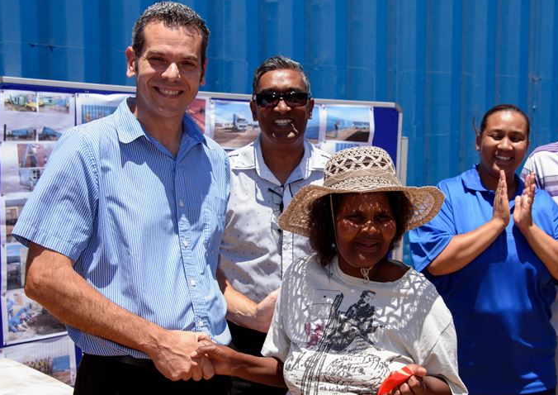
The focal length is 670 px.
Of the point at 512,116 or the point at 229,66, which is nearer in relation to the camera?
the point at 512,116

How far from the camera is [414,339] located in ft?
5.84

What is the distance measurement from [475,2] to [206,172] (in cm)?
279

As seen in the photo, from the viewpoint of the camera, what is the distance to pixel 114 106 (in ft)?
9.66

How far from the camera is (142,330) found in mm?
1752

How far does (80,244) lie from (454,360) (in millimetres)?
1046

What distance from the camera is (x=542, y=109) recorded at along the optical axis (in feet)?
14.5

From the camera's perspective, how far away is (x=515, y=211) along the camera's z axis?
2600mm

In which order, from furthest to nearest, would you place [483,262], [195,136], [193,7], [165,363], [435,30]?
[435,30], [193,7], [483,262], [195,136], [165,363]

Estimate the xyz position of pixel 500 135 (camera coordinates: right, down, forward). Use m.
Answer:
(0.91, -0.25, 2.73)

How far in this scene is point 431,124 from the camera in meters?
4.10

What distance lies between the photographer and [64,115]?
9.33 feet

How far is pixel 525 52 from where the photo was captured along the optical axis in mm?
4373

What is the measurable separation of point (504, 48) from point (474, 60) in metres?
0.28

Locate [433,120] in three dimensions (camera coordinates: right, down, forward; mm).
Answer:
(951, -474, 4095)

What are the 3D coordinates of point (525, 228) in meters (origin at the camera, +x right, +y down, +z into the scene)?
(0.95, 0.12, 2.56)

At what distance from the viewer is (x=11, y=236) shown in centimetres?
277

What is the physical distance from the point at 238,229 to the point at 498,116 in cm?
118

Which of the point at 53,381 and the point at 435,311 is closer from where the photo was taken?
the point at 435,311

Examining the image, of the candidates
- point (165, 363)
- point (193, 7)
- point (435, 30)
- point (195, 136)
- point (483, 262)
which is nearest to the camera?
point (165, 363)

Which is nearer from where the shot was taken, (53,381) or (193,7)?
(53,381)

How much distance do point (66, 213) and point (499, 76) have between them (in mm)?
3339

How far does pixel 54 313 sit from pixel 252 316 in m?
0.77
